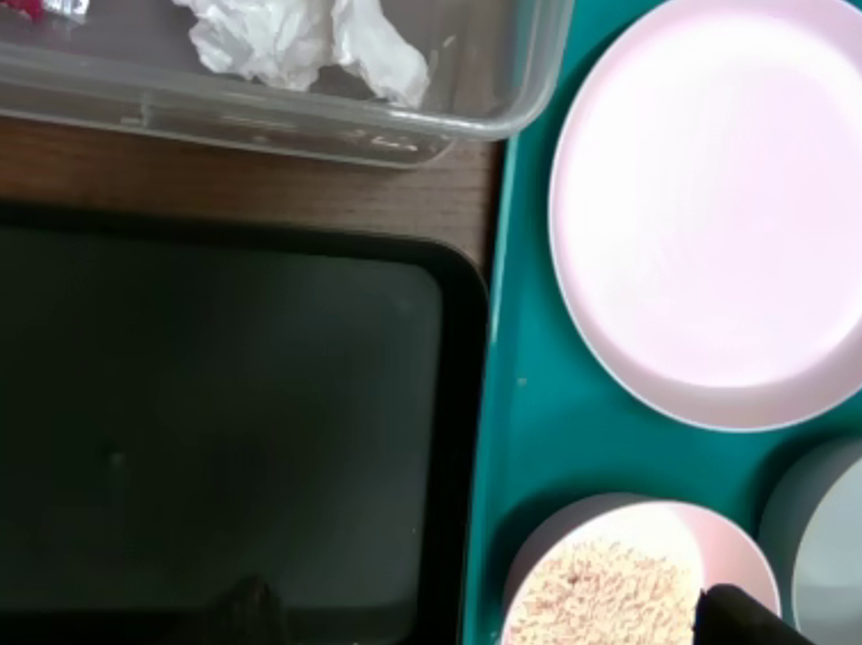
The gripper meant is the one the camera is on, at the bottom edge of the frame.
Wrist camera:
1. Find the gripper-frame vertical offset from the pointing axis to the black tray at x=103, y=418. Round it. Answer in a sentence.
The gripper's vertical error to the black tray at x=103, y=418, expressed in its own frame, is 7 cm down.
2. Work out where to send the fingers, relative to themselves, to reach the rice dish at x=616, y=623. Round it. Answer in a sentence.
In the tool frame, the rice dish at x=616, y=623 is offset from the fingertips by 5 cm to the right, 17 cm down and 17 cm forward.
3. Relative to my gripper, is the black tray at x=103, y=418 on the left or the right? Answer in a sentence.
With the gripper as reference, the black tray at x=103, y=418 sits to the left.
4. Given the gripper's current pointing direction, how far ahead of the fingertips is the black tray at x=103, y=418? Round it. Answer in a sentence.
The gripper's remaining advance to be level with the black tray at x=103, y=418 is 17 cm.
